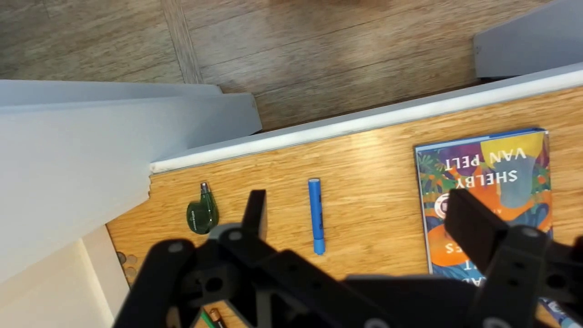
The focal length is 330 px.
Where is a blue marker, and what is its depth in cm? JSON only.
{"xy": [316, 216], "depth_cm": 50.2}
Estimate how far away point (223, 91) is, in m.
1.27
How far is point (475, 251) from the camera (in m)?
0.14
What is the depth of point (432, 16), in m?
1.09
